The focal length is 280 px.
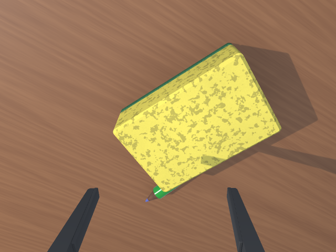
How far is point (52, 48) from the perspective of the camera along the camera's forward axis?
196 mm

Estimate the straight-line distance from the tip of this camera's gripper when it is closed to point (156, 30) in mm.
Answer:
109

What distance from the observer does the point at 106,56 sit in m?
0.198

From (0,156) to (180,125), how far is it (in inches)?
6.06

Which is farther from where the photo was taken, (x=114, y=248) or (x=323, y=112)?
(x=114, y=248)

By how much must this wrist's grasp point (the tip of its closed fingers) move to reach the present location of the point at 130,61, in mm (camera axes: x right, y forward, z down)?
(-23, 59, -78)

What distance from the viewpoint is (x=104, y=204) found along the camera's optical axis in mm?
257

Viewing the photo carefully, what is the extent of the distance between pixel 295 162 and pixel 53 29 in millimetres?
213

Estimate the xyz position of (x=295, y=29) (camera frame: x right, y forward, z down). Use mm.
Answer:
(87, 187, -66)

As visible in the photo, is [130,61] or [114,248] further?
[114,248]

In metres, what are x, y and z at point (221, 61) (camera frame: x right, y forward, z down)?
(0.032, 0.167, -0.039)

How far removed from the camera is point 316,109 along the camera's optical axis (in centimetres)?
21.3

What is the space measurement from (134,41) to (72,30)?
40mm

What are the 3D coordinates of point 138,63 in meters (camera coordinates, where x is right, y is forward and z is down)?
(-0.021, 0.200, -0.044)

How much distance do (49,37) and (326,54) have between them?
19.2cm

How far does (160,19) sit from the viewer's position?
0.186m

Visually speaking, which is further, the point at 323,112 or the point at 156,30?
the point at 323,112

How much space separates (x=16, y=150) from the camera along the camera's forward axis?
0.232 metres

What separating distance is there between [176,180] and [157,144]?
0.032 meters

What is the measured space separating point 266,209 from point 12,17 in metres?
0.253

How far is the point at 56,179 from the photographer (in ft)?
0.803

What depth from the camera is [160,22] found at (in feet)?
0.615

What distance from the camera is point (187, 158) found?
192mm

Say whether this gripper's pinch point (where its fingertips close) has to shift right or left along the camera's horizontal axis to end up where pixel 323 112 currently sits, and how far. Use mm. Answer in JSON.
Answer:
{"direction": "right", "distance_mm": 125}

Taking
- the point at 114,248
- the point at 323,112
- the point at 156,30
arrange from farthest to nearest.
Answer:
the point at 114,248 → the point at 323,112 → the point at 156,30

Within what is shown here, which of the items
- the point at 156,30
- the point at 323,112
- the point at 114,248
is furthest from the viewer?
the point at 114,248

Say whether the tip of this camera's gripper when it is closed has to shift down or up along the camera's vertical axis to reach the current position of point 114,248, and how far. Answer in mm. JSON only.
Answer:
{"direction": "down", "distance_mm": 89}
